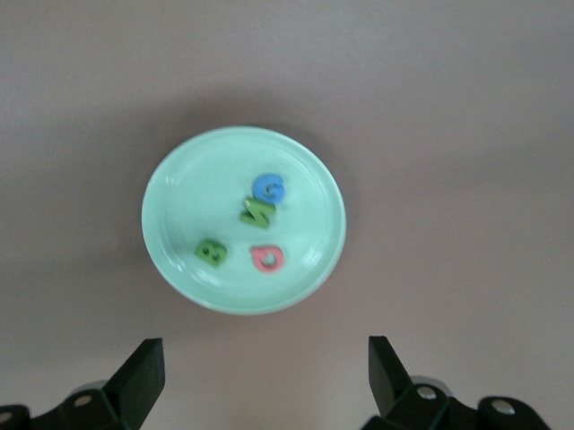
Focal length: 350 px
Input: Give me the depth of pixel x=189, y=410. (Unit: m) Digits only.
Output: 0.460
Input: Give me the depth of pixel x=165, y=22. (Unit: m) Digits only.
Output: 0.294
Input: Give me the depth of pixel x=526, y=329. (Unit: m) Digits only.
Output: 0.442
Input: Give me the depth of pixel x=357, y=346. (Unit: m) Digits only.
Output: 0.435
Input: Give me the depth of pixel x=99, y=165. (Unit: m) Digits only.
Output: 0.334
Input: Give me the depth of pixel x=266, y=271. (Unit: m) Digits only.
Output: 0.383
